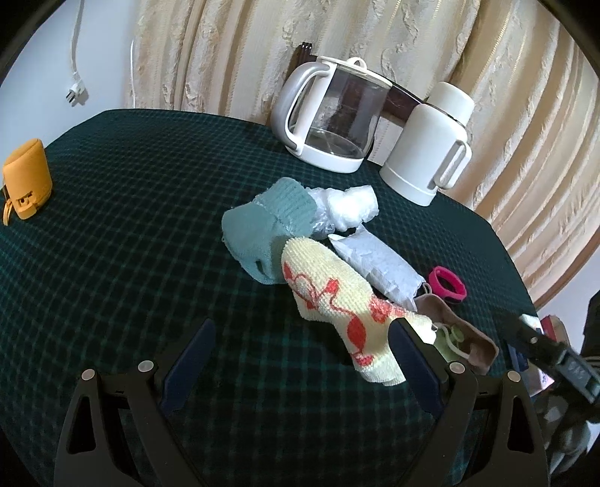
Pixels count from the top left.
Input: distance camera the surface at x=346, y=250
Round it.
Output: About 21 cm
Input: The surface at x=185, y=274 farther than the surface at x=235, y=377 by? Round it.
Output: About 4 cm
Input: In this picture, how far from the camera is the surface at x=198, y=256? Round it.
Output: About 18 cm
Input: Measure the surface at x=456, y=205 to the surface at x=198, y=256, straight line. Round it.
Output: About 60 cm
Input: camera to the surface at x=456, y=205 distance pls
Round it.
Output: About 49 cm
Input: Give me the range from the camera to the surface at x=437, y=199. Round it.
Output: About 46 cm
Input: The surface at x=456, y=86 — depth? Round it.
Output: About 38 cm
